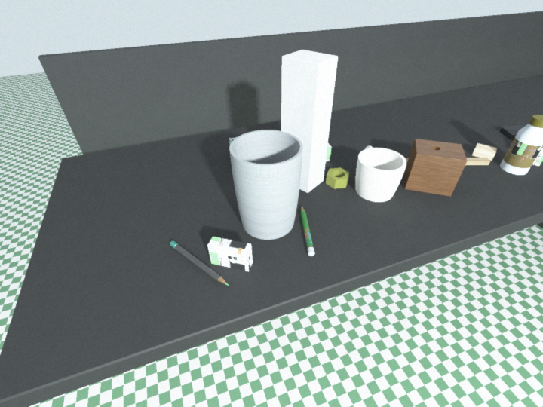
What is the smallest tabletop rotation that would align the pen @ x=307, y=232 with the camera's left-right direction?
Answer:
Approx. 87°
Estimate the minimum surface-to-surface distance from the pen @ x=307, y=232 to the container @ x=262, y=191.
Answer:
Approx. 0.01 m
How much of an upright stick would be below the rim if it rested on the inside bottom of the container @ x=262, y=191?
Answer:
Approx. 0.13 m
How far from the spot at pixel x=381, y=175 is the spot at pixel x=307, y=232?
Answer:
Approx. 0.16 m
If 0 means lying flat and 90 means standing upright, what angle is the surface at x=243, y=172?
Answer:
Approx. 89°
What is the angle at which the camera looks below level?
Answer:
Approx. 39°
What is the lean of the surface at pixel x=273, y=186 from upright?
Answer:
Approx. 1°
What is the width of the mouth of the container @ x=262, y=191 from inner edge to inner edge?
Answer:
Approx. 0.09 m
